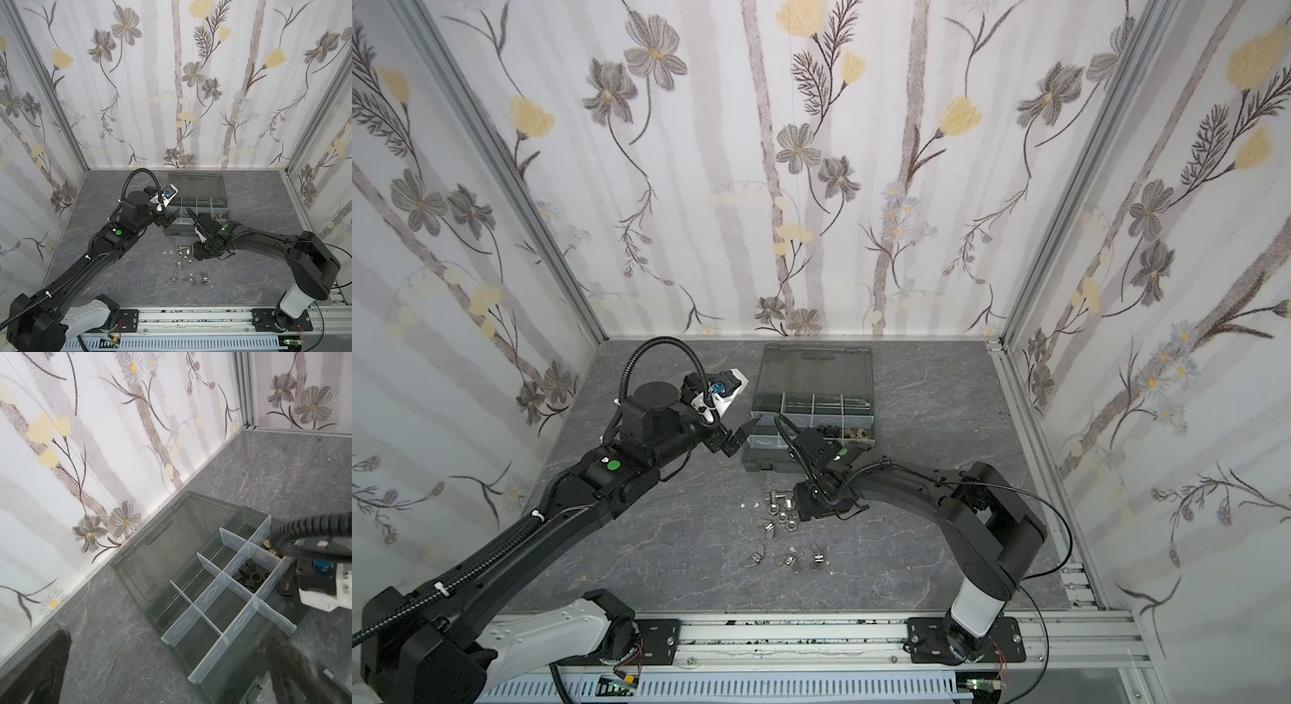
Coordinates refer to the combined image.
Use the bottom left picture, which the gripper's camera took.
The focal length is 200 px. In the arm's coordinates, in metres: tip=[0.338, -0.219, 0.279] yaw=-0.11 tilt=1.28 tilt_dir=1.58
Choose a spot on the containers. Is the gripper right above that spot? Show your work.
Containers: pixel (211, 596)
Where the gripper would land: (237, 702)
Gap right in the image ≈ -0.006 m
Gap up in the image ≈ 0.133 m
Image right, in the arm's axes = (cos(yaw), sin(yaw)) = (cos(-0.11), sin(-0.11)) = (0.994, -0.110)
Image up, in the arm's axes = (-sin(yaw), cos(yaw)) = (0.110, 0.994)
Move = gap right * image right + gap up * image up = -0.006 * (0.994, -0.110) + 0.133 * (0.110, 0.994) = (0.009, 0.133) m
Goal = tip + move = (0.338, -0.219) + (0.009, 0.133) = (0.347, -0.086) m
Length of the move = sqrt(0.009^2 + 0.133^2) = 0.133 m
Lined up (within 0.02 m)? 0.133 >= 0.02, so no
